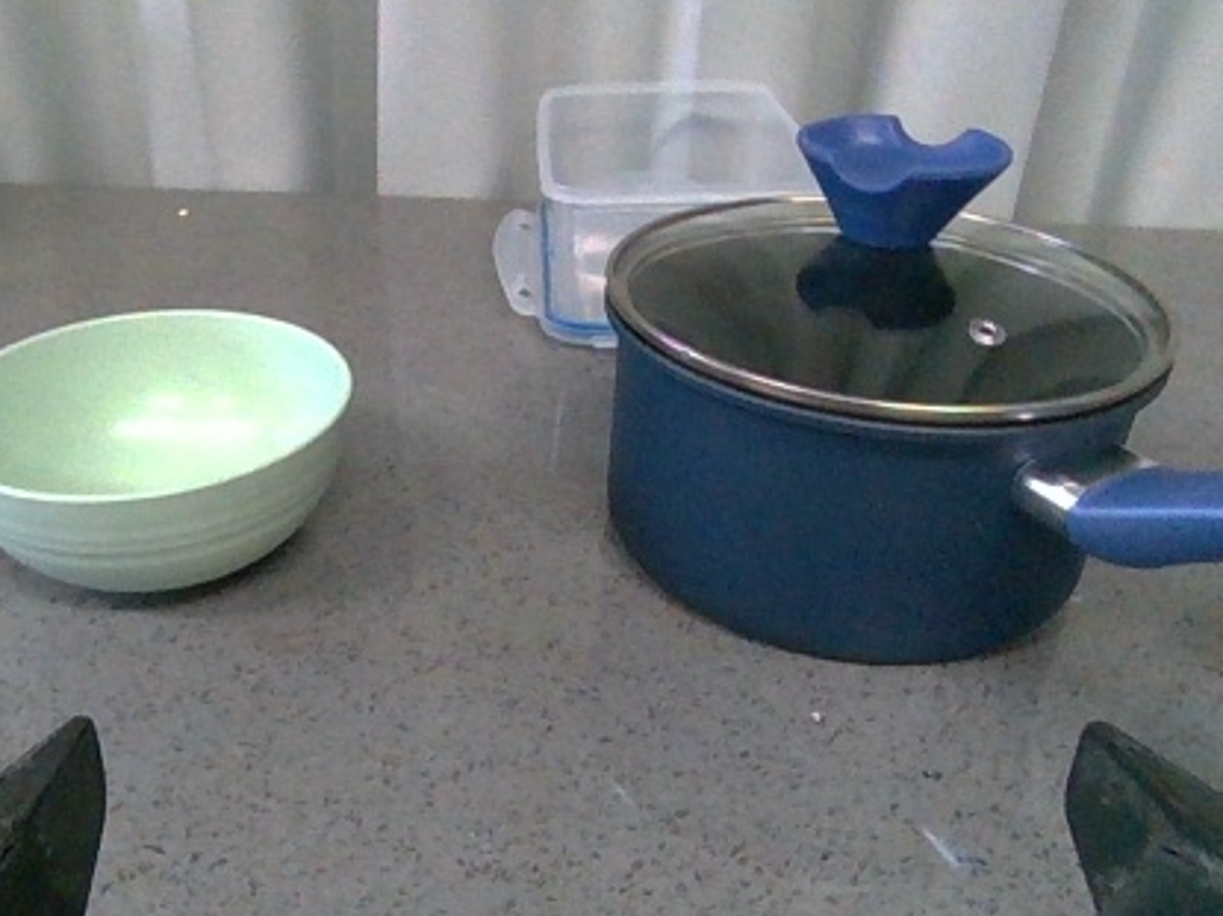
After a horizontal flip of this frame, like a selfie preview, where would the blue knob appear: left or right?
Left
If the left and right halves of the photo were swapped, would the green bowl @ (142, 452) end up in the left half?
No
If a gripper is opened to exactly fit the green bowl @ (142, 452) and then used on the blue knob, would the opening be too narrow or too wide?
Too wide
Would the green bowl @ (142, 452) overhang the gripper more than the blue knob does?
Yes
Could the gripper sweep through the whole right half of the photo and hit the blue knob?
Yes
